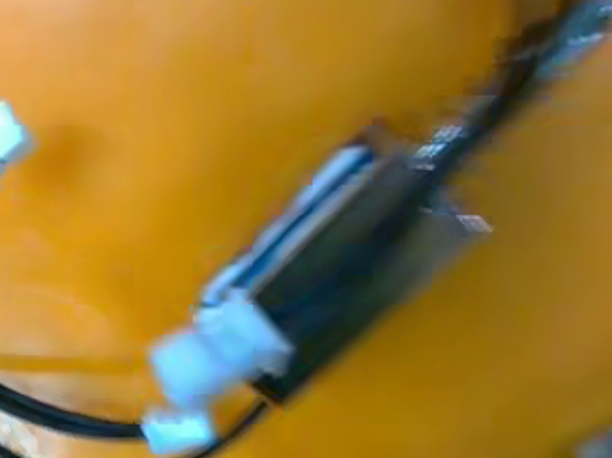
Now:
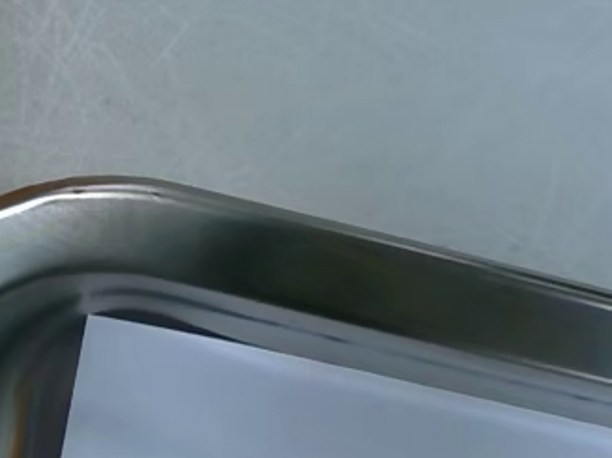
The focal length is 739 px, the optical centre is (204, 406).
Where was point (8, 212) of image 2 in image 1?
out of view
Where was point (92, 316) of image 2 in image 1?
out of view
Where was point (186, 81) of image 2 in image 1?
out of view
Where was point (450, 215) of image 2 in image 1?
out of view
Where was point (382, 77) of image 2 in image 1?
out of view
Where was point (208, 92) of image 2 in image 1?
out of view
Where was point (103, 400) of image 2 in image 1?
out of view
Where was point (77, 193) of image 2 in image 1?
out of view
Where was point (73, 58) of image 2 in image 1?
out of view
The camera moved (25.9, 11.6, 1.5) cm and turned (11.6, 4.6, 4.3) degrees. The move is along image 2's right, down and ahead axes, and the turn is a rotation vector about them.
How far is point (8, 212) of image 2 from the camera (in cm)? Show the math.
In image 1: out of view, so can't triangulate
Depth ≈ 8.9 cm
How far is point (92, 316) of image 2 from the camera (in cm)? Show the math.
In image 1: out of view, so can't triangulate
Depth ≈ 11.9 cm
